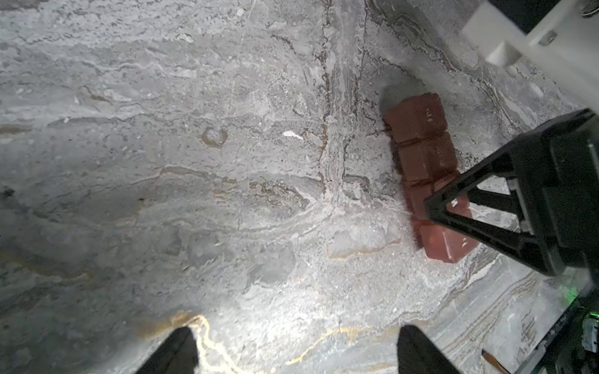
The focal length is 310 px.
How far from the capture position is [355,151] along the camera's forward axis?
22.3cm

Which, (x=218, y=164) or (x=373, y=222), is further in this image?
(x=373, y=222)

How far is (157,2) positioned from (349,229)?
17.2 cm

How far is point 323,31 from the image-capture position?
0.722 feet

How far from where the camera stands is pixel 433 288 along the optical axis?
25.0 centimetres

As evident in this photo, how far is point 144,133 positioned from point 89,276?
0.07 metres

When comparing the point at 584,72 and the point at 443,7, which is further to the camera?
the point at 443,7

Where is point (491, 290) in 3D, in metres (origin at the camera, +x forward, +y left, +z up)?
(0.291, -0.178, -0.089)

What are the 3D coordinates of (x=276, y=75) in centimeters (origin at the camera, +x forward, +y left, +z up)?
(19.6, 1.5, 6.9)

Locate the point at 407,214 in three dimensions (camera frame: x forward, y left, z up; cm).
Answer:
(24.4, -8.6, -1.9)

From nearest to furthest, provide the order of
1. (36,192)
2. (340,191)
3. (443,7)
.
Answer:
(36,192)
(340,191)
(443,7)

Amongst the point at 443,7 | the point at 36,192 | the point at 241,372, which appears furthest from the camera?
the point at 443,7

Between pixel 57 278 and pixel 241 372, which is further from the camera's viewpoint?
pixel 241 372

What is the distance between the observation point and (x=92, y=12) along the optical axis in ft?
0.48

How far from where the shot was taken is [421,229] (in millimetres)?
234

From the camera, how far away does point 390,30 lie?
0.849 feet

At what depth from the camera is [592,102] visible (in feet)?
0.48

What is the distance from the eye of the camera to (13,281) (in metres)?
0.12

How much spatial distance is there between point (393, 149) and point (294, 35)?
0.365 ft

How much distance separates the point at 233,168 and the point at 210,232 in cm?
3.6

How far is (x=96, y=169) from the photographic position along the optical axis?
141 mm

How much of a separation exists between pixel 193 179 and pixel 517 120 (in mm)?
374

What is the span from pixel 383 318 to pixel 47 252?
0.20 m
